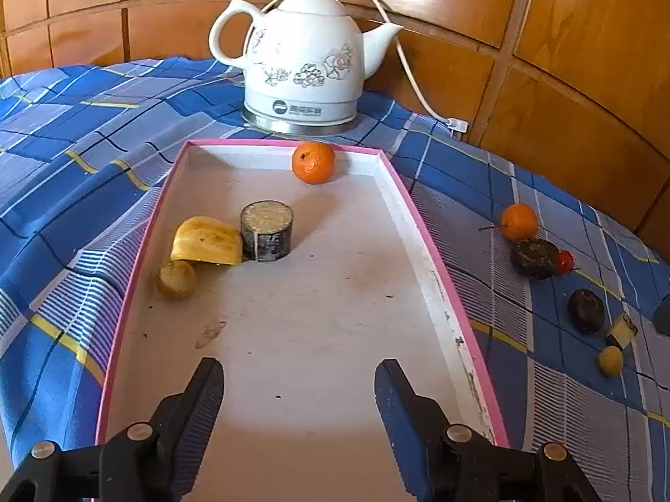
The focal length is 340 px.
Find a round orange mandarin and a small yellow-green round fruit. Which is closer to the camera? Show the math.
Round orange mandarin: at (314, 162), depth ≈ 27.6 cm
Small yellow-green round fruit: at (176, 279), depth ≈ 18.7 cm
Compare the depths: 18.7 < 27.6
Closer to the camera: small yellow-green round fruit
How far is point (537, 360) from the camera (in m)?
0.203
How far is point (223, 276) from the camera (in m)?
0.216
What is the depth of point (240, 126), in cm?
38.0
